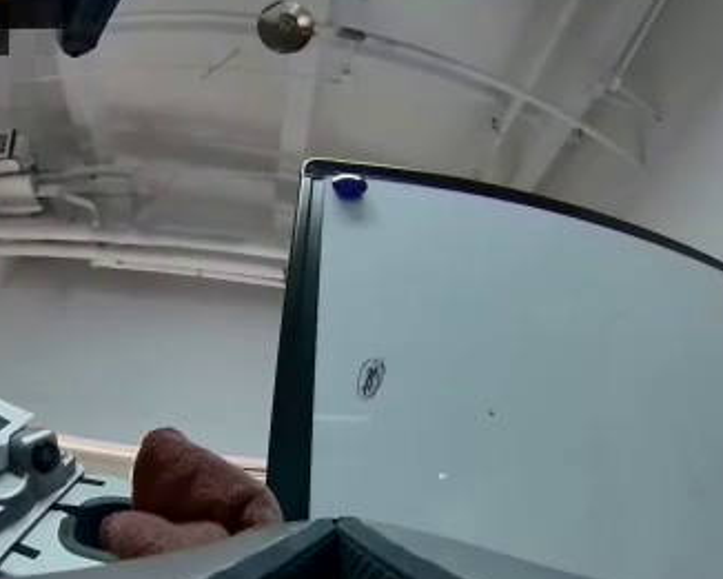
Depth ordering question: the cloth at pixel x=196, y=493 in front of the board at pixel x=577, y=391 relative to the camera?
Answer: Yep
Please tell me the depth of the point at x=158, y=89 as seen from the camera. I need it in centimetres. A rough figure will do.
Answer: Approx. 185 cm
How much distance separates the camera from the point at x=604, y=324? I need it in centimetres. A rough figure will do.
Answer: Approx. 24 cm
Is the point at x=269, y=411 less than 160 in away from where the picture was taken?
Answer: Yep
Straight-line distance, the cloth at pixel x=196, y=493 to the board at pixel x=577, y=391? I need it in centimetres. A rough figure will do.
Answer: Approx. 23 cm
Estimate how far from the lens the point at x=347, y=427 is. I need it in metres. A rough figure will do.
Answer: Approx. 0.16 m
